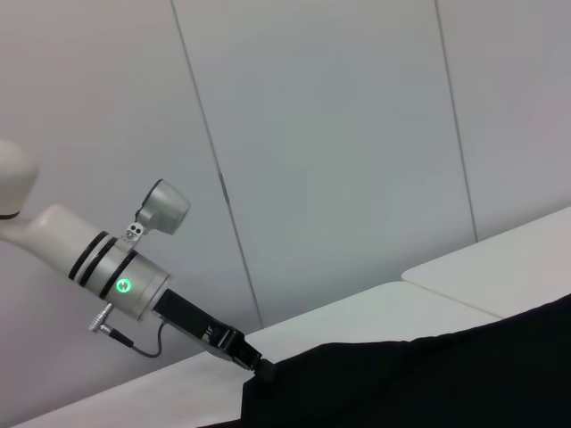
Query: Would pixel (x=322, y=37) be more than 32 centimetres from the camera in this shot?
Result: Yep.
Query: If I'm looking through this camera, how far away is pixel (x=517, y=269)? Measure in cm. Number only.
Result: 74
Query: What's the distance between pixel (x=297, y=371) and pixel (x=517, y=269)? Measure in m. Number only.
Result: 0.34
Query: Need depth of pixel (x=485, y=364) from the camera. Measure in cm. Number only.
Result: 53
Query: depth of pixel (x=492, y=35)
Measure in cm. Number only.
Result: 86
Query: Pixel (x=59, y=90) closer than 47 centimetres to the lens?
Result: Nope.
